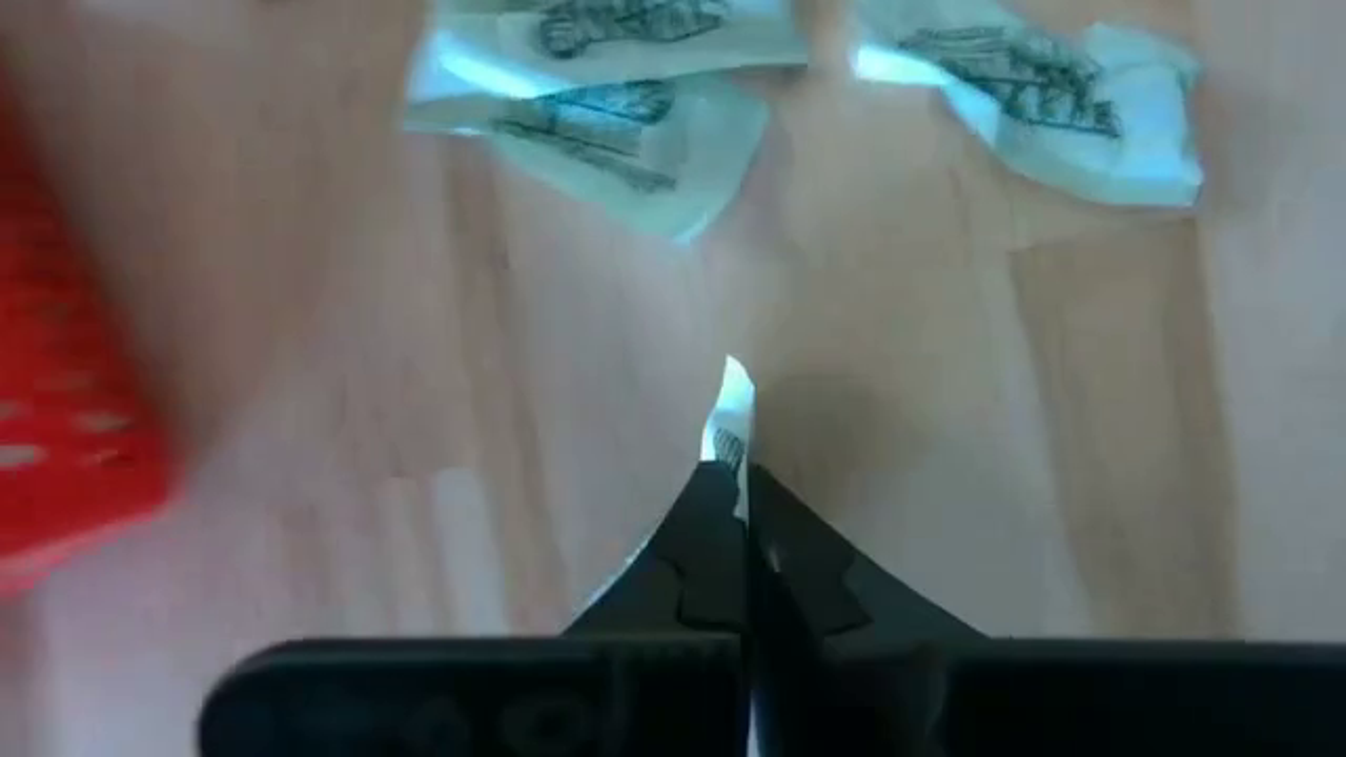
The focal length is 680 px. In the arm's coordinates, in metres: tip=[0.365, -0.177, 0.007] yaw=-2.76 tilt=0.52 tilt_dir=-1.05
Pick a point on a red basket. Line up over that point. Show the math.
Red basket: pixel (87, 469)
Going straight down, the gripper lands at: (741, 503)
Gap right in the image ≈ -0.099 m
Gap up in the image ≈ 0.005 m
Image right, in the arm's axes = (cos(yaw), sin(yaw)) = (cos(-2.76), sin(-2.76)) = (-0.928, -0.372)
Image up, in the arm's axes = (-sin(yaw), cos(yaw)) = (0.372, -0.928)
Move = gap right × image right + gap up × image up = -0.099 × (-0.928, -0.372) + 0.005 × (0.372, -0.928) = (0.094, 0.032) m
Target = tip + move = (0.365, -0.177) + (0.094, 0.032) = (0.459, -0.145) m
Length of the move = √(0.094² + 0.032²) = 0.099 m
Lined up before the move (within 0.02 m)? 0.099 ≥ 0.02, so no
